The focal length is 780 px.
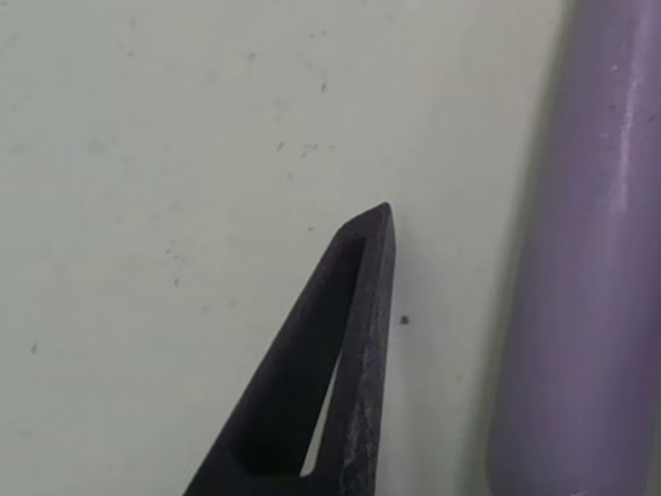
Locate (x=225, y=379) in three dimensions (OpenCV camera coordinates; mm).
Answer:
(-19, 25, 157)

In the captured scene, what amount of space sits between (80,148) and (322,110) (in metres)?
0.050

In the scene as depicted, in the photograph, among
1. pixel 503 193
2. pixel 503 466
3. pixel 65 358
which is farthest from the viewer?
pixel 65 358

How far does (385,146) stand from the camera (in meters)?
0.150

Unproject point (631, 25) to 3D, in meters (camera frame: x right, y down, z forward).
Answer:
(0.049, -0.037, 0.121)

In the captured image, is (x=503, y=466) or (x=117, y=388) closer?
(x=503, y=466)

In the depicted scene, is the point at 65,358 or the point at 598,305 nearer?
the point at 598,305

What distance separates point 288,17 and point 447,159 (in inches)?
1.65

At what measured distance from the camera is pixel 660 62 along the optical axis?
0.391 ft

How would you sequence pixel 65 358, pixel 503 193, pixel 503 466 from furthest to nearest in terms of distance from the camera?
pixel 65 358
pixel 503 193
pixel 503 466

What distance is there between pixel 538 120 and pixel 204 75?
66 mm

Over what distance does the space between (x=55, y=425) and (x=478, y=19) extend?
11.5cm

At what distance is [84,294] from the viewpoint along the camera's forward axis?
16.6cm

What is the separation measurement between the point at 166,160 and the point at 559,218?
0.264 ft

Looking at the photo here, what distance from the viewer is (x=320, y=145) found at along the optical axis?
15.3 cm

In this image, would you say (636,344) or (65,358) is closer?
(636,344)

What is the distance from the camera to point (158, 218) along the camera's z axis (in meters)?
0.162

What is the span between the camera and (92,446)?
0.165 m

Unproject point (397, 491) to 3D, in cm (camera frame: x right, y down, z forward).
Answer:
(1.3, 4.7, 15.0)

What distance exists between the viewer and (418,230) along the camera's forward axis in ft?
0.487

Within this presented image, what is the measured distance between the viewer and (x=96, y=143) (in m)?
0.166

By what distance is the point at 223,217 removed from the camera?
158 mm

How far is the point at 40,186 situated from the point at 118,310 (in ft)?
0.098
